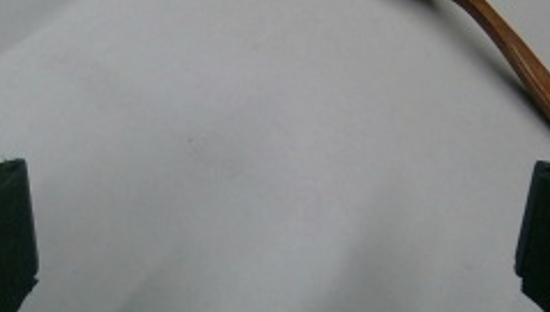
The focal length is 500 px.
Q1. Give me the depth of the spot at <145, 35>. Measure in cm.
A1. 17.9 centimetres, roughly.

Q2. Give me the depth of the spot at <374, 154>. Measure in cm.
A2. 16.6 centimetres, roughly.

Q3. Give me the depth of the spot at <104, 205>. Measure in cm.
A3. 13.6 centimetres, roughly.

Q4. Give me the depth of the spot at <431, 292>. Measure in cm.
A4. 14.1 centimetres, roughly.

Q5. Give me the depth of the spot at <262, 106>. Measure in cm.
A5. 16.9 centimetres, roughly.

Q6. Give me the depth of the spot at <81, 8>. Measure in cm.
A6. 18.1 centimetres, roughly.

